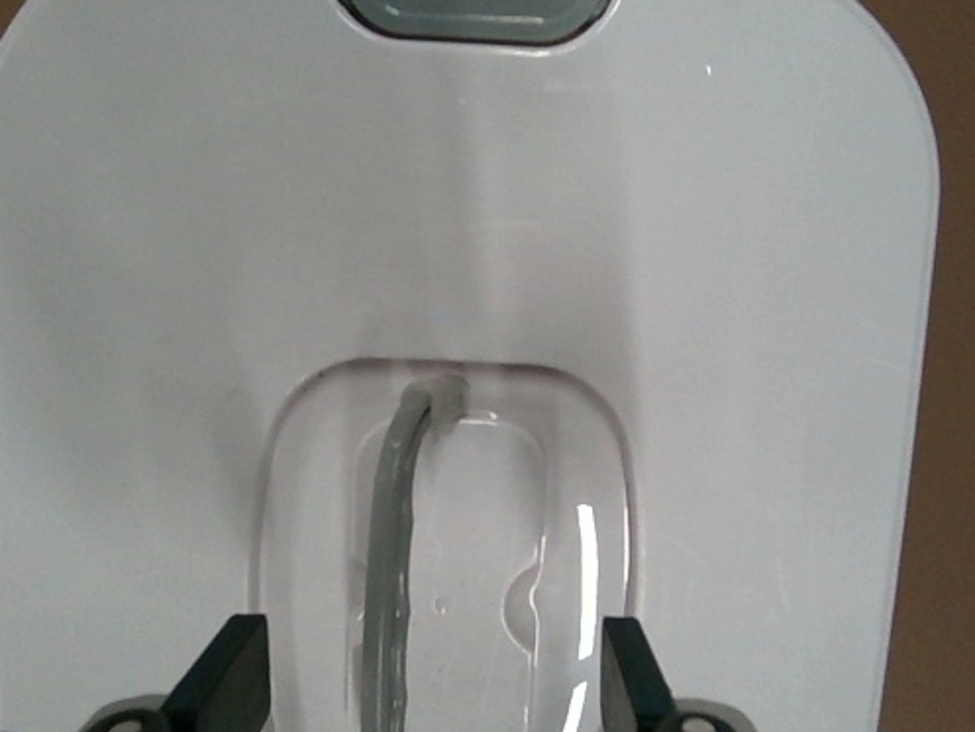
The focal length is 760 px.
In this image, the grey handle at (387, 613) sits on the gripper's left.
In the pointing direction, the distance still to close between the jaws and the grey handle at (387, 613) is 25 millimetres.
